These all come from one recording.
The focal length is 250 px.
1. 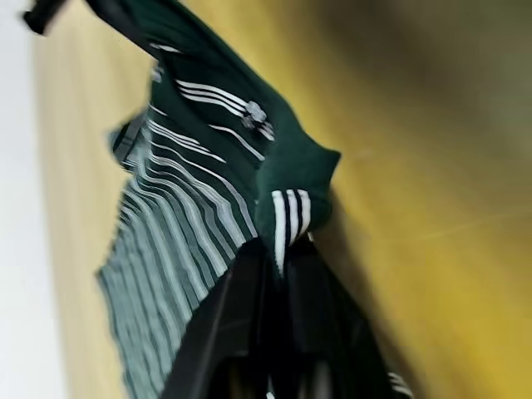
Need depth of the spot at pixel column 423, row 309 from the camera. 112 millimetres
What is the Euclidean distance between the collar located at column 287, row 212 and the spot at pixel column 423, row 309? 83 millimetres
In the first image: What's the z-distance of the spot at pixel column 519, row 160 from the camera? 91 millimetres
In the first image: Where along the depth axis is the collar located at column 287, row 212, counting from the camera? 76 millimetres
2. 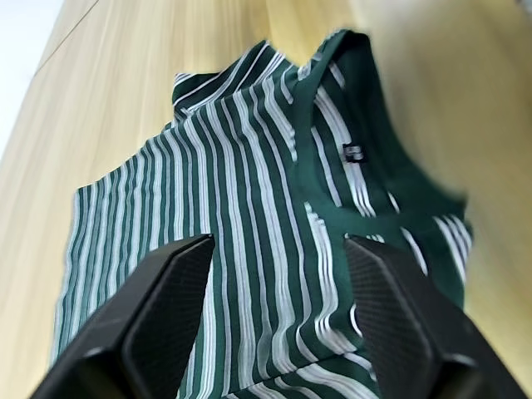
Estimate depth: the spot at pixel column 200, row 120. 263 millimetres
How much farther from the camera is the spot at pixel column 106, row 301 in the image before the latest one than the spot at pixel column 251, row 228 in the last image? 139 millimetres
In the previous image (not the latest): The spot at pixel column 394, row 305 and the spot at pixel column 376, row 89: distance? 105 millimetres
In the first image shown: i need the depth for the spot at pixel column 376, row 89 124 millimetres
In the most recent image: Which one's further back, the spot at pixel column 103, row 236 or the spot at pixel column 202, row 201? the spot at pixel column 103, row 236
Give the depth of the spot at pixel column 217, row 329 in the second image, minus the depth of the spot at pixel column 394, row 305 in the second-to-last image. 74 millimetres
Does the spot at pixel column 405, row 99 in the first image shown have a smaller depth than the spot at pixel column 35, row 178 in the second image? yep
